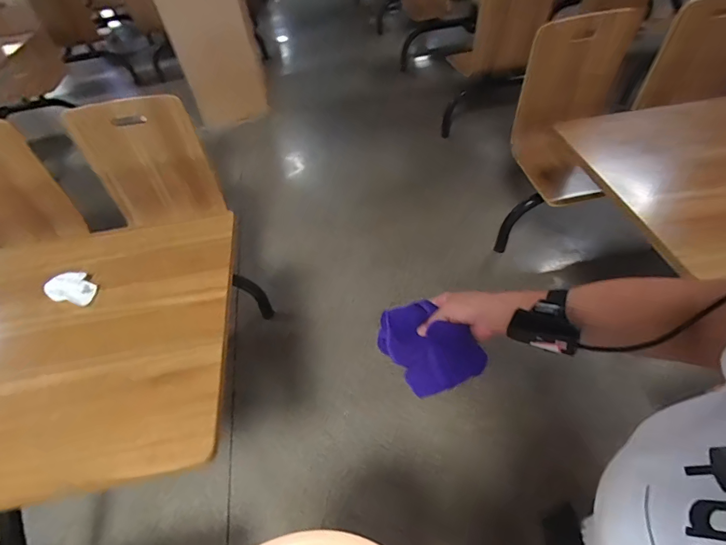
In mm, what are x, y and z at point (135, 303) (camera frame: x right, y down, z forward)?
(-450, 62, 771)

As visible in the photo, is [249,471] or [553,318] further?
[249,471]

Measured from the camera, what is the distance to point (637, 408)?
3.642 feet

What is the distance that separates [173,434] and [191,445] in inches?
1.49

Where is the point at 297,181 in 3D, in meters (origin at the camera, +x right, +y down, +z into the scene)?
(-0.349, -0.488, 2.090)

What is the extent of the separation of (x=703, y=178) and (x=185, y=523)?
5.367ft

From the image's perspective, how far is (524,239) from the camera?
67.78 inches

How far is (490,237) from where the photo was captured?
1794mm

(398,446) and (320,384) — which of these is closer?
(398,446)

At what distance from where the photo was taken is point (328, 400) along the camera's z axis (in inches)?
54.92

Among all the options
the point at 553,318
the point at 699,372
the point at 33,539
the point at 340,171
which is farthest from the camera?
the point at 340,171

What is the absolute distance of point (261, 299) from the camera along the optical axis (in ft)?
5.10

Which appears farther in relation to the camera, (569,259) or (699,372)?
(569,259)

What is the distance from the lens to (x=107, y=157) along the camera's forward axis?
122.9cm

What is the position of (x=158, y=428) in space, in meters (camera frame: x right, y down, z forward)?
(-0.320, 0.245, 0.613)

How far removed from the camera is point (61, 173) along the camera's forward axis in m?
2.32

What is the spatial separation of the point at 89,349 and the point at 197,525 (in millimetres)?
728

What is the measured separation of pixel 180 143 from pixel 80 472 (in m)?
0.99

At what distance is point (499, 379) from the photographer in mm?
1270

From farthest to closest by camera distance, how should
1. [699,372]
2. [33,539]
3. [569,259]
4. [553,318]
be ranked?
[569,259] → [33,539] → [699,372] → [553,318]

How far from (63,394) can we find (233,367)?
0.73 meters

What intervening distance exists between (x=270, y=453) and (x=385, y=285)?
3.066 ft

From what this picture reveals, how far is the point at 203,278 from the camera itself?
800 mm
